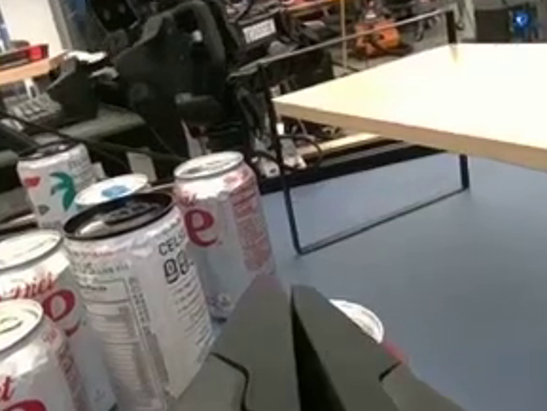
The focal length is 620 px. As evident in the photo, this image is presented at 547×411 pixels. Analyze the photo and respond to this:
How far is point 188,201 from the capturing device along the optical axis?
459 millimetres

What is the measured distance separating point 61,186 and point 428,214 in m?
0.35

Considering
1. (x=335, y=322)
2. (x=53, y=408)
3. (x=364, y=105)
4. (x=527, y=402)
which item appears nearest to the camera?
(x=335, y=322)

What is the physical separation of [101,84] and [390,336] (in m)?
0.37

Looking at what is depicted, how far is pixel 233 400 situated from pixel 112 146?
3.892 ft

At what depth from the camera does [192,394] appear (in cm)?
6.5

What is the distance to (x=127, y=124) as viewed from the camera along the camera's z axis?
1.22 meters

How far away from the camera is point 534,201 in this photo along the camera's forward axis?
588 millimetres

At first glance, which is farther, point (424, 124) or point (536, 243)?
point (536, 243)

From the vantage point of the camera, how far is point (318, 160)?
829 millimetres

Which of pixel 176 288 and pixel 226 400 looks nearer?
pixel 226 400

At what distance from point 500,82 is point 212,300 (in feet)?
0.86

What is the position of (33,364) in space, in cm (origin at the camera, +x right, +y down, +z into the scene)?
(-10.6, 7.0, 26.3)

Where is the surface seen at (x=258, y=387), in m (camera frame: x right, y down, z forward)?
(-0.002, 0.020, 0.067)

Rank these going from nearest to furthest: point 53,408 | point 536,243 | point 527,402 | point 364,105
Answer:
point 53,408
point 527,402
point 364,105
point 536,243

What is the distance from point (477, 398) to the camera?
0.35 m

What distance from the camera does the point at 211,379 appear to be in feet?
0.23

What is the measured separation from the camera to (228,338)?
81 millimetres

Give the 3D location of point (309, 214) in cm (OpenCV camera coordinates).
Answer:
(3.8, 1.1, 68.2)

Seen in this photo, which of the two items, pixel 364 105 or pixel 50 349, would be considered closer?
pixel 50 349

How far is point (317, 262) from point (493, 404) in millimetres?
244

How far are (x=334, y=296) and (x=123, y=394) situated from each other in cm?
23.2

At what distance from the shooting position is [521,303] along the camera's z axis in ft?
1.41
